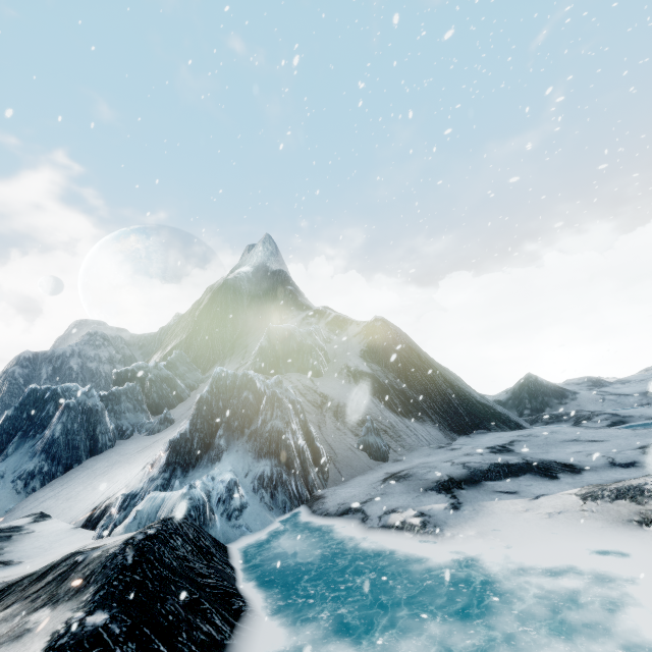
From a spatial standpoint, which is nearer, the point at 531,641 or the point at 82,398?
the point at 531,641

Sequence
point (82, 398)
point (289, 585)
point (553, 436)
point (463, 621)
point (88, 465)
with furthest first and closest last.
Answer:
point (82, 398) → point (88, 465) → point (553, 436) → point (289, 585) → point (463, 621)

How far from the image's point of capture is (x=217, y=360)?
3466 cm

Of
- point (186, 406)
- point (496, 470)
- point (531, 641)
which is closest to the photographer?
point (531, 641)

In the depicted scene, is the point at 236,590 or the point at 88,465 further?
the point at 88,465

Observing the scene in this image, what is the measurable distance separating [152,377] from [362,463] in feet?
70.0

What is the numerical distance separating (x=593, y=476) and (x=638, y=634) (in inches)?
261

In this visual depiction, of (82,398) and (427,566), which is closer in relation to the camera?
(427,566)

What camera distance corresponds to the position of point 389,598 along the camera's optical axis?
18.3 ft

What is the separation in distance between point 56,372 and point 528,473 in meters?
73.4

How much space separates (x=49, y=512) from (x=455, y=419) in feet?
71.2

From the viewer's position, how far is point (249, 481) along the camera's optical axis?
458 inches

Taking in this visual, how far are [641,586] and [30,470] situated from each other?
23885mm

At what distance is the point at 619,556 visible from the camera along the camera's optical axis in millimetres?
5430

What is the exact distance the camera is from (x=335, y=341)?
95.8ft

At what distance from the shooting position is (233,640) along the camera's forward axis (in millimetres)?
4641

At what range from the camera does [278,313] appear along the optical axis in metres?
39.3

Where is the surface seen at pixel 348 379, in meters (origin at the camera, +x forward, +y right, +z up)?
(22.22, 1.56, -3.65)

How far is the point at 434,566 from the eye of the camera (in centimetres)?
619

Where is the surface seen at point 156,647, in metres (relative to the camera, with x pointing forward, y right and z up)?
(4.11, -2.14, -4.05)

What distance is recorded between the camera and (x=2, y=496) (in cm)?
1562

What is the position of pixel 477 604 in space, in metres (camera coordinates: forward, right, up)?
(5.05, 2.34, -4.31)

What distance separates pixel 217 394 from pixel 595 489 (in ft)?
46.5
